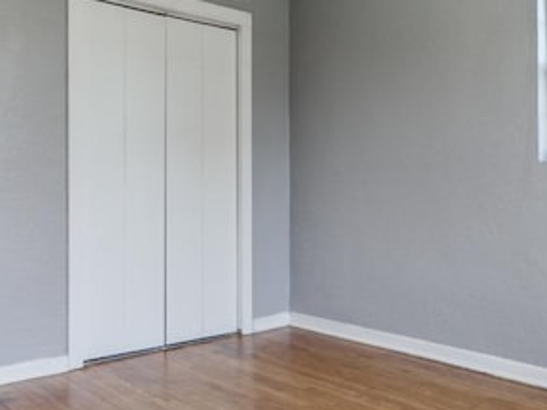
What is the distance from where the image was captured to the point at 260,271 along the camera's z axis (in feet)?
15.1

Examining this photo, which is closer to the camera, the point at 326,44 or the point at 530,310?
the point at 530,310

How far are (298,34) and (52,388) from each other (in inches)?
122

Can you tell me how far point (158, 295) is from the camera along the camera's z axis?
13.4 feet

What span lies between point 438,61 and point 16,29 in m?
2.50

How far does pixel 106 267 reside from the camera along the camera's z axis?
3.84 meters

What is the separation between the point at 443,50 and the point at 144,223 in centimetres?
224

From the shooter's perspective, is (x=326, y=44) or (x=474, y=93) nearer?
(x=474, y=93)

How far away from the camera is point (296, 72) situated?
4.72 metres

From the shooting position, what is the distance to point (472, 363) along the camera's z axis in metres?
3.49

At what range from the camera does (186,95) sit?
4.21 m

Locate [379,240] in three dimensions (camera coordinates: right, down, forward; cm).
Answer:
(73, 25, 405)

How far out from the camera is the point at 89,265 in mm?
3743

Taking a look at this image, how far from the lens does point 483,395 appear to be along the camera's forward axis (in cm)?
306

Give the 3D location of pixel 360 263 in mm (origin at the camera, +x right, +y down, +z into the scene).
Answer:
(621, 417, 4190)

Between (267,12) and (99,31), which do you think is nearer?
(99,31)

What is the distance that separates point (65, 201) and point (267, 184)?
5.32 feet

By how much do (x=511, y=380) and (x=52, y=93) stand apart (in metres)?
3.11

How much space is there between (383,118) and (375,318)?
138 cm

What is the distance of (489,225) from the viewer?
343 cm

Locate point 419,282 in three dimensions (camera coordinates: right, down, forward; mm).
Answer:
(943, 501, 3807)
